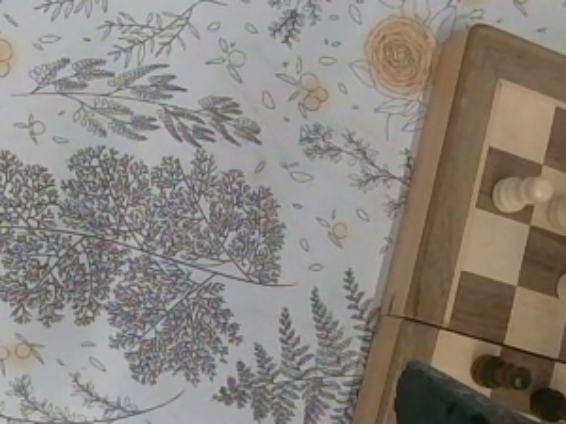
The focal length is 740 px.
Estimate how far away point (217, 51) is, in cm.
33.9
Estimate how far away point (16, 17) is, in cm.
31.9
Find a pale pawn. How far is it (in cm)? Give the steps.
Pixel: (516, 195)
Endpoints: (493, 195), (551, 195)
Apparent size = 551 − 493 = 58 px
Real size ≈ 2.5 cm
Distance from the camera = focal length × real size / apparent size = 740 × 2.5 / 58 = 31.9 cm
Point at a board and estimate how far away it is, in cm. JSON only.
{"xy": [519, 110], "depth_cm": 34.6}
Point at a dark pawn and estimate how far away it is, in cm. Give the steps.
Pixel: (491, 370)
Endpoints: (472, 370), (530, 375)
Apparent size = √((530 − 472)² + (375 − 370)²) = 58 px
Real size ≈ 2.5 cm
Distance from the camera = focal length × real size / apparent size = 740 × 2.5 / 58 = 31.9 cm
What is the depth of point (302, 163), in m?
0.348
